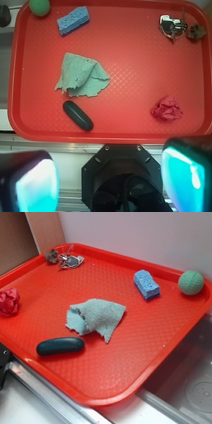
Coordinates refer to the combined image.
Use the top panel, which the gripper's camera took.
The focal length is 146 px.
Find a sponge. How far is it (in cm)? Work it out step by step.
Pixel: (73, 20)
Edges: (59, 28), (87, 11)
Size in the image = √((87 − 59)² + (28 − 11)²) = 33 px
Actual size ≈ 6.5 cm
Depth = focal length × actual size / size in the image = 146 × 6.5 / 33 = 28.8 cm
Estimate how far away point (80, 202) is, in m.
0.28
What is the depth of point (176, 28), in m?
0.29
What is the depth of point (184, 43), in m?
0.30
